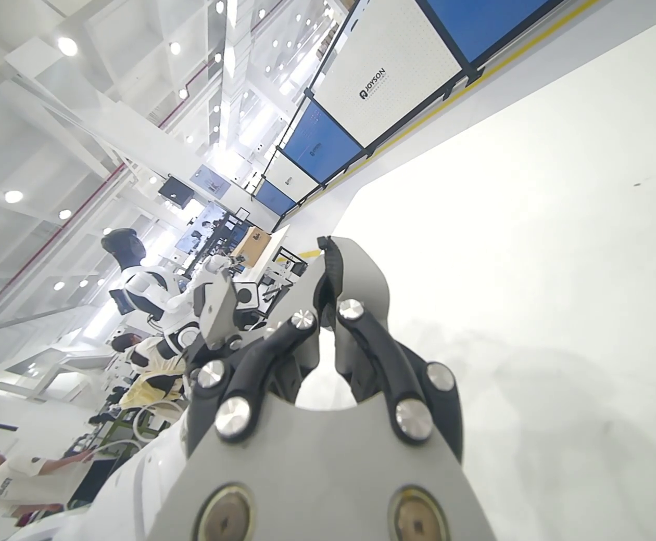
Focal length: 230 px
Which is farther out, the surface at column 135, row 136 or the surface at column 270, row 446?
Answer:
surface at column 135, row 136
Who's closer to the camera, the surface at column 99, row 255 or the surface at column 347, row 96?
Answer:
surface at column 347, row 96
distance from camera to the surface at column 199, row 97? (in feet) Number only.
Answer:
13.8
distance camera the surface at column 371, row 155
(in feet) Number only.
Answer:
9.7
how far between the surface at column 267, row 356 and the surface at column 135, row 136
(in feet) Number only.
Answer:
15.6
